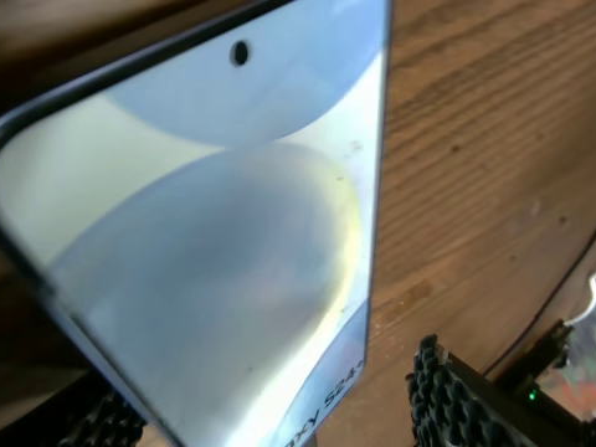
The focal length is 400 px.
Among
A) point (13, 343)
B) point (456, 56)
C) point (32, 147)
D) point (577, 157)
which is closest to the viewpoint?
point (32, 147)

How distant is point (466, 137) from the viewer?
0.140 metres

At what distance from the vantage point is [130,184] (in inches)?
2.29

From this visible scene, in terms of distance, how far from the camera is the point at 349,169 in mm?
92

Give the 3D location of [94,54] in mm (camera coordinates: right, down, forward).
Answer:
(-28, -24, 54)

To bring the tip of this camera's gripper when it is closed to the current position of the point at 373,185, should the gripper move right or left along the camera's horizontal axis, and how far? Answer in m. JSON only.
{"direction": "right", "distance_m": 0.027}

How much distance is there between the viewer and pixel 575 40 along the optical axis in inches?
6.04

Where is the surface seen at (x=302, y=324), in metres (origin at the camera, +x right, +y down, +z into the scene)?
(0.001, 0.029, 0.114)

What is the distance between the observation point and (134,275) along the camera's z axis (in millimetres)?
66

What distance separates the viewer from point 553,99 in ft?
0.555

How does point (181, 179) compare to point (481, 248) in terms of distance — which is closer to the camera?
point (181, 179)

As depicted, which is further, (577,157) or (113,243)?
(577,157)

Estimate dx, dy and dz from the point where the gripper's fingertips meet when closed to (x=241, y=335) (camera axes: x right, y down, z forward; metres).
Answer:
(-0.005, -0.007, 0.001)

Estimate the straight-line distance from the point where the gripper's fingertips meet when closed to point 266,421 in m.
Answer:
0.045

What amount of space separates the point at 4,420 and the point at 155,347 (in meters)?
0.037

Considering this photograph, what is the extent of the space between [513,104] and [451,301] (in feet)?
0.378

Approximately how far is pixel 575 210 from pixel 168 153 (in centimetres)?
32.1

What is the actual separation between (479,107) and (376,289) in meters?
0.073

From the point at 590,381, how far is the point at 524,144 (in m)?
1.160

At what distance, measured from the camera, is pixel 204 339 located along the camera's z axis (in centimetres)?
8.7

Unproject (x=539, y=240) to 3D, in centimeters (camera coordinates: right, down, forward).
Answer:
(15.9, 1.1, 27.9)

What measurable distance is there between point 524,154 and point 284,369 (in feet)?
0.457

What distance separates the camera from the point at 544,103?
6.54 inches

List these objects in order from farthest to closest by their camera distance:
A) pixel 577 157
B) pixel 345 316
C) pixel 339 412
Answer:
pixel 577 157 > pixel 339 412 > pixel 345 316

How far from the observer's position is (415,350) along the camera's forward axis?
0.236m

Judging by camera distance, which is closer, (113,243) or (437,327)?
(113,243)

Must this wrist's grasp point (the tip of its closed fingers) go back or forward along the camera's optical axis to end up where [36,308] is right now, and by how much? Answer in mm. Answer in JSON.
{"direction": "back", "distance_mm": 25}
